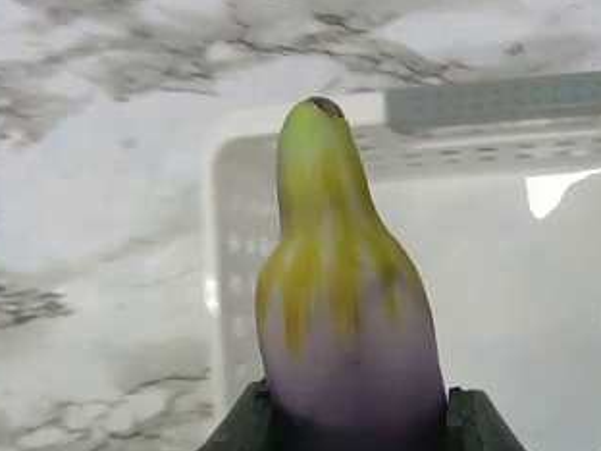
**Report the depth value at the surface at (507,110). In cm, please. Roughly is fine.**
24

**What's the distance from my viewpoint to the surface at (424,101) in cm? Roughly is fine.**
25

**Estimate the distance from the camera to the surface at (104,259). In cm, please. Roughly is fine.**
36

